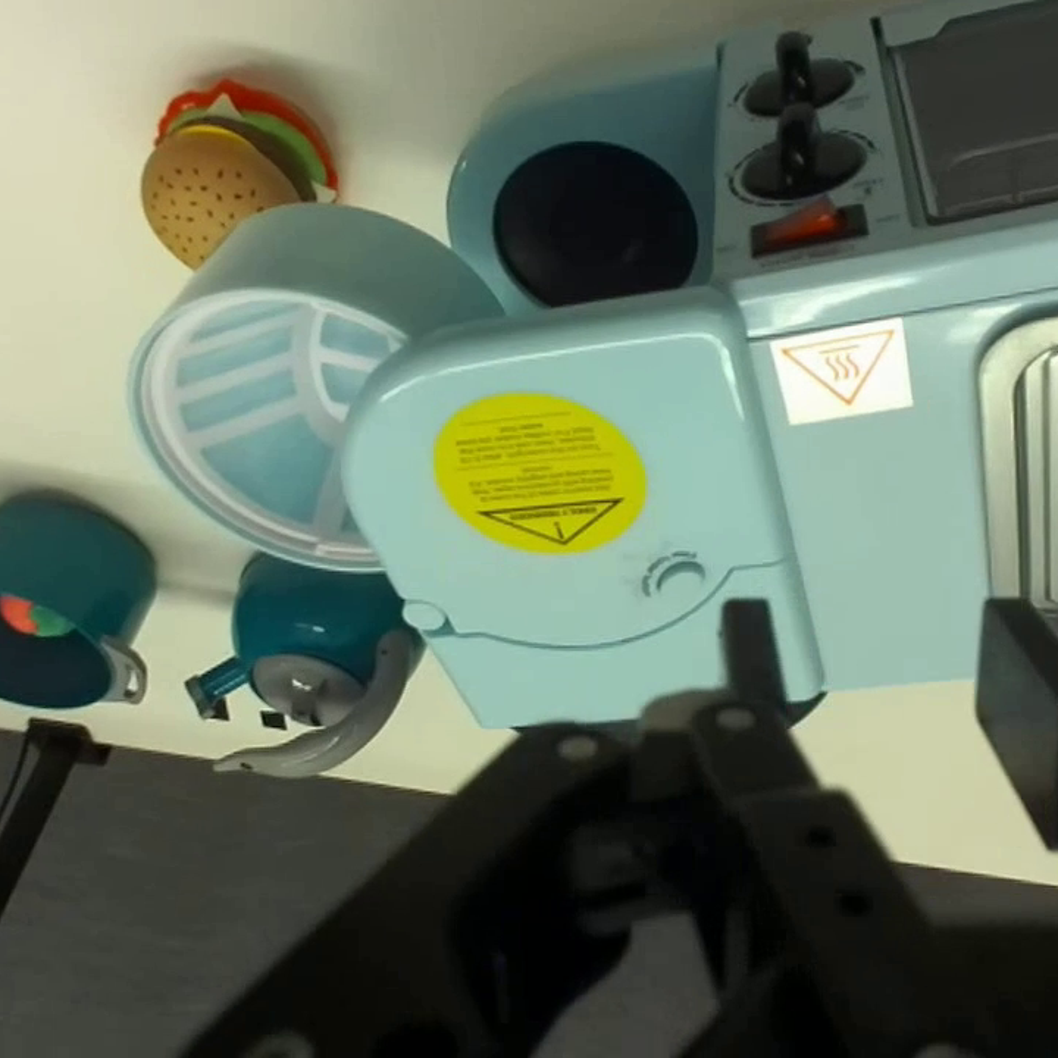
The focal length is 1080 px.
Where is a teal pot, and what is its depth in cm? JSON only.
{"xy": [25, 619], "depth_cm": 64.8}
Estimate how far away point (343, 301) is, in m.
0.304
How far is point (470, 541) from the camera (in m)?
0.337
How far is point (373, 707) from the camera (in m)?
0.645
